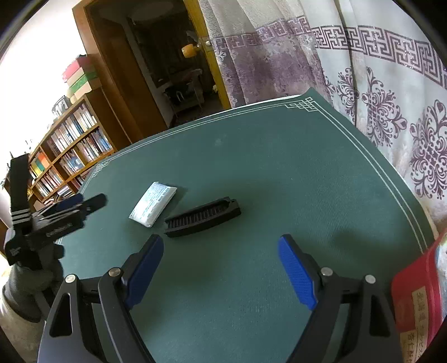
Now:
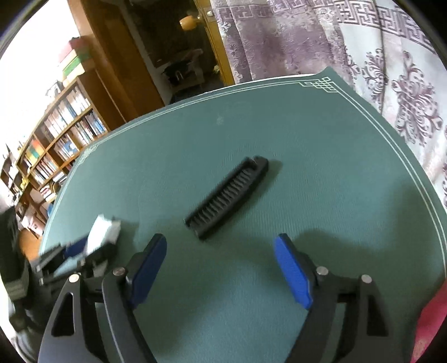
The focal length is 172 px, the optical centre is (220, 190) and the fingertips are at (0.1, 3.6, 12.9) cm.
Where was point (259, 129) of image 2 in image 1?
[250, 148]
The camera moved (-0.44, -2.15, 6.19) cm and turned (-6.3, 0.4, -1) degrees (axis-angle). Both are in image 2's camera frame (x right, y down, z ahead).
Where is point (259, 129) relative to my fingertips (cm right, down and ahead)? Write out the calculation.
Match in image 1: (250, 148)
Lens distortion: too large to triangulate
Depth by eye ≈ 22.7 cm
Right of the camera ≈ 5.5 cm
Down from the camera ≈ -8.6 cm
From the fingertips = (right, down, depth) - fingertips = (5.5, -8.6, 22.7) - (0.1, 3.6, 12.9) = (5.4, -12.2, 9.8) cm
Between the fingers? no
